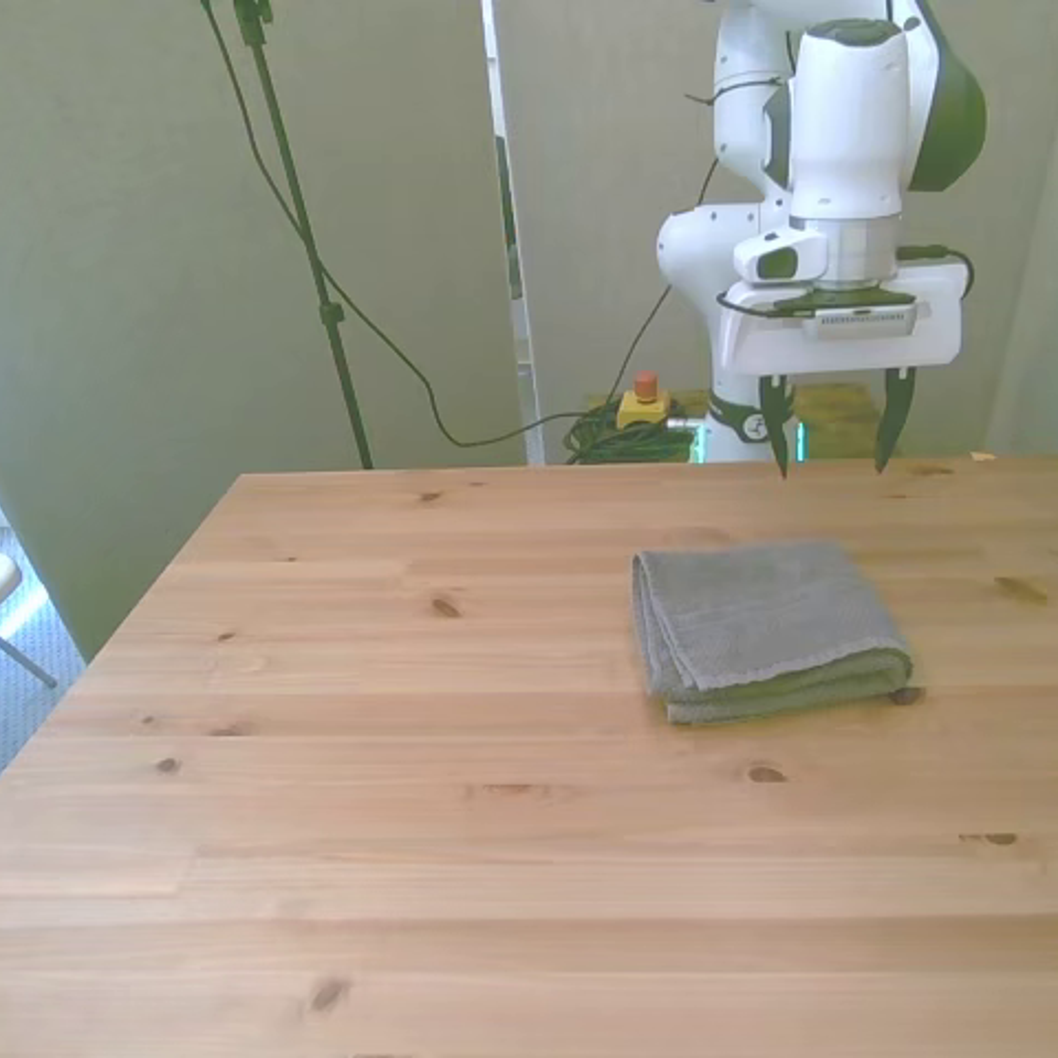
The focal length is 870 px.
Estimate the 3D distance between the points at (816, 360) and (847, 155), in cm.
16.1
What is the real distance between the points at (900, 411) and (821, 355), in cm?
9.2
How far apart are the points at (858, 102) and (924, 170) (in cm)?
13.4
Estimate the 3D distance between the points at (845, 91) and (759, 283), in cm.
14.3
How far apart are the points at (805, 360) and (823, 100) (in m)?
0.195
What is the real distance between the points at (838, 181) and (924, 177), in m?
0.129
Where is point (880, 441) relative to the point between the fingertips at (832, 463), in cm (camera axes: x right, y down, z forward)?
3.9, -1.8, -1.8
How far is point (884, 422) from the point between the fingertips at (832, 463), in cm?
6.0
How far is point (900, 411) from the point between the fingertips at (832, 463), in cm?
7.5
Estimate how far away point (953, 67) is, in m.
0.702
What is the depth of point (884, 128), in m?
0.620
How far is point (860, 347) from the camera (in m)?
0.718
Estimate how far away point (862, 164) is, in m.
0.629
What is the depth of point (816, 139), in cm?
63.3
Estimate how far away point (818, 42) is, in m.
0.616
